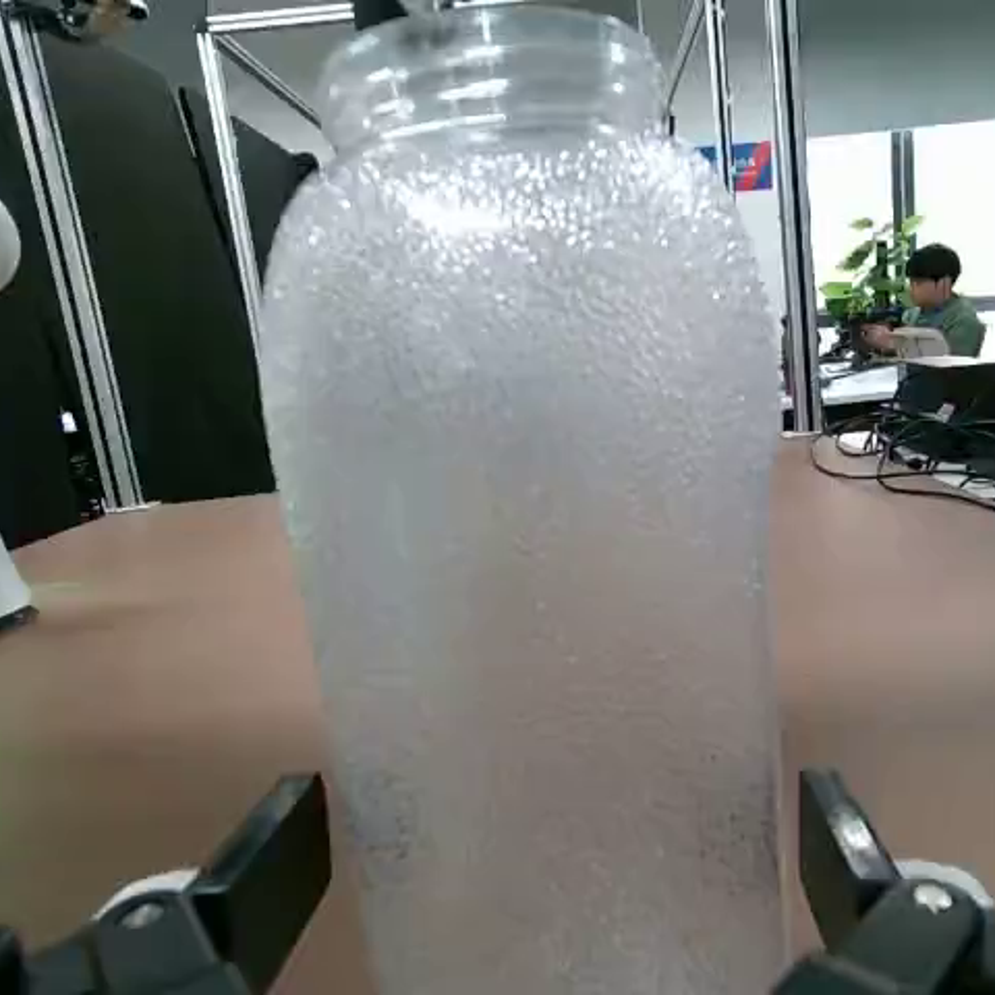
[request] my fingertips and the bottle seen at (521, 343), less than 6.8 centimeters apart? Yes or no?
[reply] No
